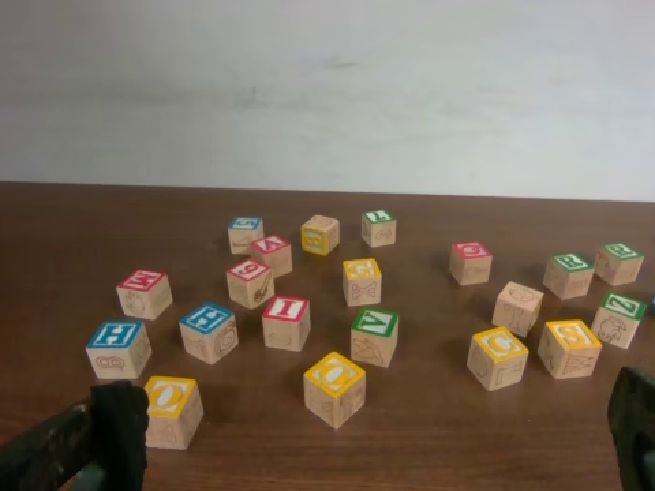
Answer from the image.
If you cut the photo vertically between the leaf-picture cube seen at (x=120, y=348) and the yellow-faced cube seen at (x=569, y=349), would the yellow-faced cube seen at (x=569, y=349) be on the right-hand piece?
yes
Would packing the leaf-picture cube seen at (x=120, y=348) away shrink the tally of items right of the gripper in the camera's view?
no
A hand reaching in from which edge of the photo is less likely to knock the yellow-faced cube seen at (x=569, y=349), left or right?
left
